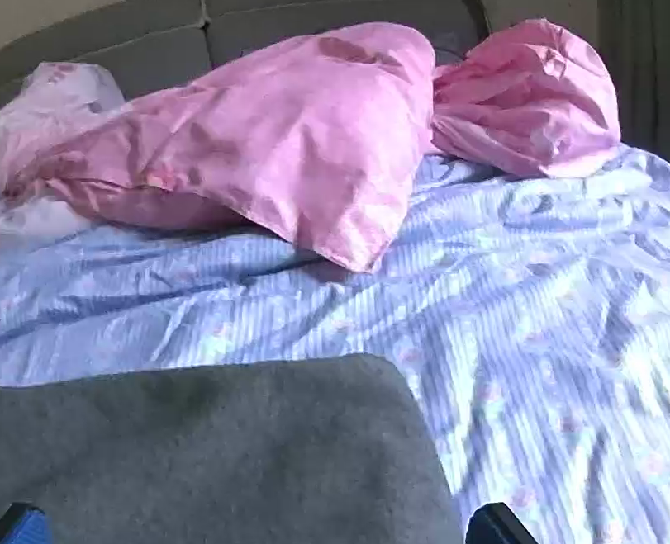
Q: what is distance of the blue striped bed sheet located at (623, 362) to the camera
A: ~0.344 meters
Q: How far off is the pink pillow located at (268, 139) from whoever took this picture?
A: ~0.511 meters
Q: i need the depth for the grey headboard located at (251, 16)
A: ~1.555 meters
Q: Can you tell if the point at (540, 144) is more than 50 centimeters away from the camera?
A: Yes
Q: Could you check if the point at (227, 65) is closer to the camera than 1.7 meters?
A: Yes
